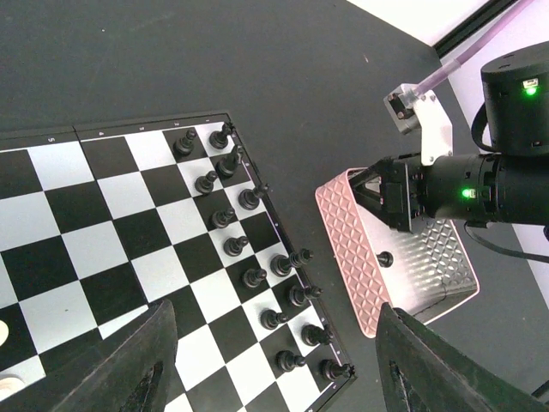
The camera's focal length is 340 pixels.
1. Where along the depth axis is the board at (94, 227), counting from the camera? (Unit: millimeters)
It's about 226 mm away.
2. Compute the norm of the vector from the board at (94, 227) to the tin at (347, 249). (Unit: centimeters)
It comes to 23.3 cm.
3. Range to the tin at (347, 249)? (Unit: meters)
It's about 0.347 m away.
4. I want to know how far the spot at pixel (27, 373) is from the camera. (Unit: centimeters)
Roughly 18.0 cm from the viewpoint.
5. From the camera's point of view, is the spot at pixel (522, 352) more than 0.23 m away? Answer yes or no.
yes
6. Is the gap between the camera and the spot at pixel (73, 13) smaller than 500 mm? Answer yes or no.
yes
